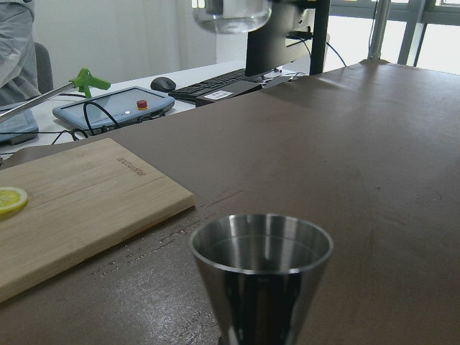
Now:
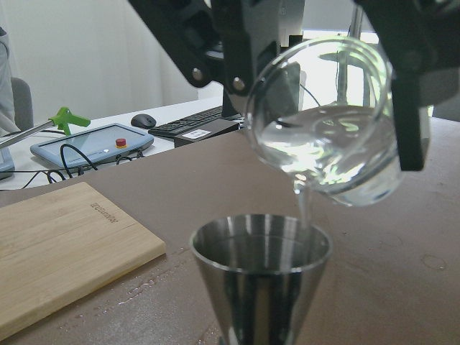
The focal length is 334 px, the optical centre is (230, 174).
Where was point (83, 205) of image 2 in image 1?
[110, 160]
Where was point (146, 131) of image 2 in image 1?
[167, 94]
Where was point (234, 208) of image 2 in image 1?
[262, 163]
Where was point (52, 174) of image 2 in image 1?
[76, 133]
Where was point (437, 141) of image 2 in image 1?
out of view
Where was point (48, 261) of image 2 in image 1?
[79, 211]
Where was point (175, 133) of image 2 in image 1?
[196, 95]
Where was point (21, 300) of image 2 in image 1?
[55, 245]
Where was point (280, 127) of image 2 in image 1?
moved
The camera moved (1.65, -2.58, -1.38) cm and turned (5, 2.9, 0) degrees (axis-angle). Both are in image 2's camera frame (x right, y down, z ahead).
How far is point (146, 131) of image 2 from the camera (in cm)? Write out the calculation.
In image 1: (167, 94)
Lens distortion: small
Corrected for the turn = (167, 94) rotated by (-5, -2.9, 0) degrees = (151, 124)
Shift in y = 124 - 131 = -7 px, too small to triangulate
Estimated depth ≈ 119.0 cm
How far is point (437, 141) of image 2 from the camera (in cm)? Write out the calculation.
In image 1: out of view, so can't triangulate
Estimated depth ≈ 84.2 cm
